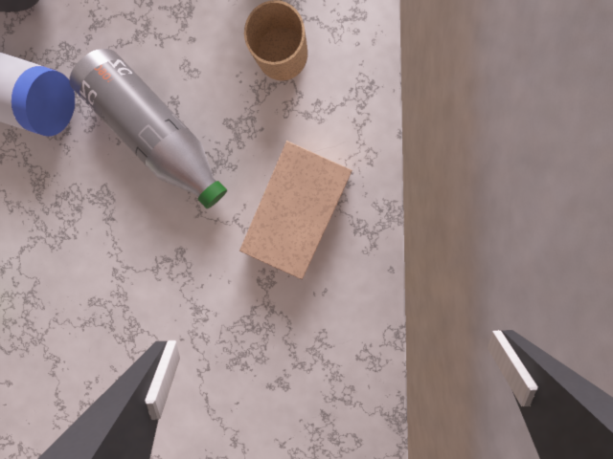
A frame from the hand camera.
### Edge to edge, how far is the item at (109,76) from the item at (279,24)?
roughly 9.8 cm

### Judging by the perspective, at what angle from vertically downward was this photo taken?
roughly 7 degrees

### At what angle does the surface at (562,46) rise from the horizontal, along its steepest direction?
roughly 90 degrees

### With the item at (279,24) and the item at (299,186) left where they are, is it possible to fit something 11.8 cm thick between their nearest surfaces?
no

